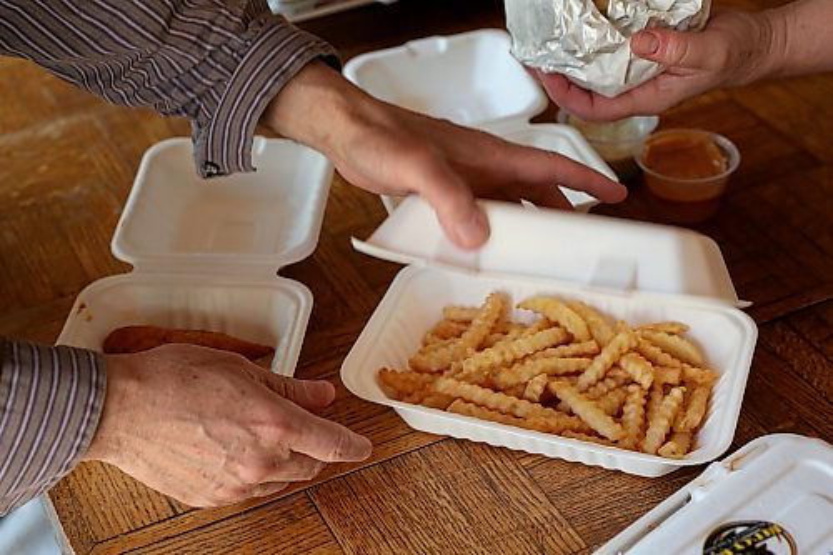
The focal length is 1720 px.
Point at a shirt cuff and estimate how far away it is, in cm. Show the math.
Position in the image: (254, 94)
Opposite edges: (200, 174), (297, 29)
Size in pixels = √((297 − 200)² + (174 − 29)²) = 174 px
Actual size ≈ 10.4 cm
Depth = focal length × actual size ÷ size in pixels = 1720 × 10.4 ÷ 174 = 102.8 cm
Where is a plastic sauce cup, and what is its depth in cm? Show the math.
Position in the image: (687, 172)
Opposite edges: (662, 219), (710, 132)
Size in pixels = √((710 − 662)² + (219 − 132)²) = 99 px
Actual size ≈ 6.7 cm
Depth = focal length × actual size ÷ size in pixels = 1720 × 6.7 ÷ 99 = 116.4 cm
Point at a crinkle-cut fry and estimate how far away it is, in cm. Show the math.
Position in the image: (507, 404)
Opposite edges: (437, 382), (585, 427)
Size in pixels = √((585 − 437)² + (427 − 382)²) = 155 px
Actual size ≈ 8.7 cm
Depth = focal length × actual size ÷ size in pixels = 1720 × 8.7 ÷ 155 = 96.5 cm
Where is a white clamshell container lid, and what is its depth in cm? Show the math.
Position in the image: (563, 250)
Opposite edges: (354, 240), (727, 270)
Size in pixels = √((727 − 354)² + (270 − 240)²) = 374 px
Actual size ≈ 20.9 cm
Depth = focal length × actual size ÷ size in pixels = 1720 × 20.9 ÷ 374 = 96.1 cm
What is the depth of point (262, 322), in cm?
109.2
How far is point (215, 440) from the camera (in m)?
0.884
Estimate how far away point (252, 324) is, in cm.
109.3
